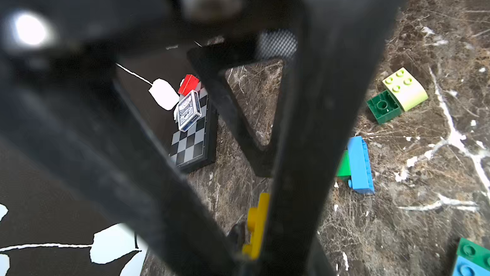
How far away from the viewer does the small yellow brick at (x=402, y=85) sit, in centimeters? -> That's 29.2 centimeters.
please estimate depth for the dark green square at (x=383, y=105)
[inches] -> Approximately 11.9 inches.
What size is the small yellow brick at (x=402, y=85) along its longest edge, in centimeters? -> Around 5.1 centimeters long.
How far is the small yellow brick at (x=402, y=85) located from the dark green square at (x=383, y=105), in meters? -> Just about 0.034 meters.
